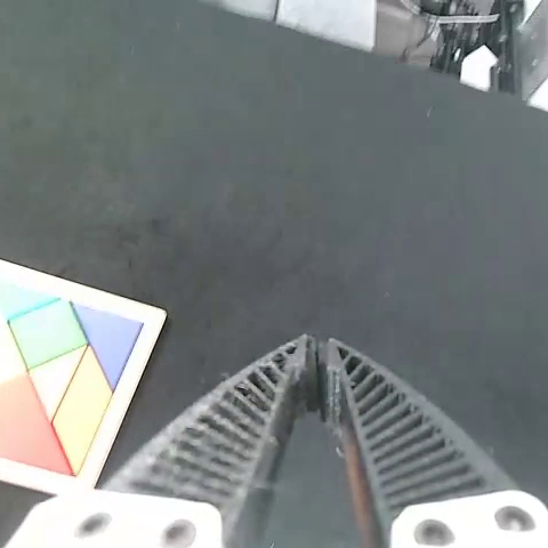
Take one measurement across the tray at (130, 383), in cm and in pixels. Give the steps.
True size ≈ 12.3 cm
Edges: (18, 484), (80, 284)
Size in the image = √((80 − 18)² + (484 − 284)²) = 209 px
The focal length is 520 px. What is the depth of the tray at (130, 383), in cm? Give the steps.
Distance from the camera = focal length × true size ÷ size in the image = 520 × 12.3 ÷ 209 = 30.6 cm
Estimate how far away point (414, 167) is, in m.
0.452
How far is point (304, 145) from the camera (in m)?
0.438
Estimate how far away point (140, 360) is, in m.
0.332
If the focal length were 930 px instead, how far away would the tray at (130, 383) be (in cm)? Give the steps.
Distance from the camera = focal length × true size ÷ size in the image = 930 × 12.3 ÷ 209 = 54.7 cm
